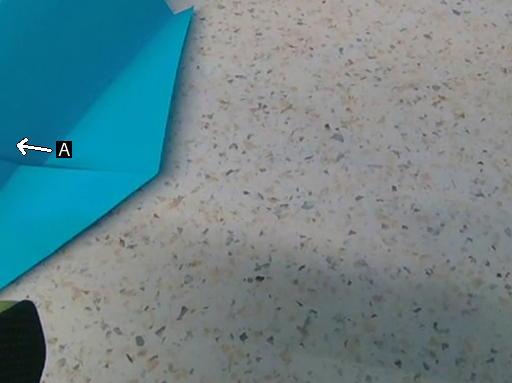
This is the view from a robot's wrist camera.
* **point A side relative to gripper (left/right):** left
